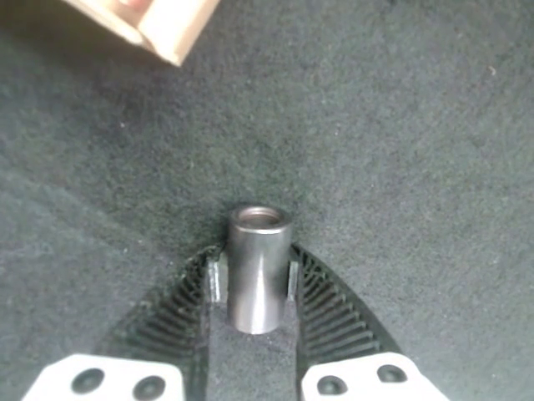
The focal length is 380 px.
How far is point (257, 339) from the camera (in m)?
0.14
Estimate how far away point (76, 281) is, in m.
0.12
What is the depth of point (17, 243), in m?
0.12
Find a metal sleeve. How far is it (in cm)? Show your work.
Position in the image: (260, 242)
Opposite edges: (251, 333), (261, 207)
Span in pixels = sqrt((261 - 251)**2 + (333 - 207)**2) = 126 px
True span ~ 3.9 cm
Depth = focal length * true span / span in pixels = 380 * 3.9 / 126 = 11.8 cm
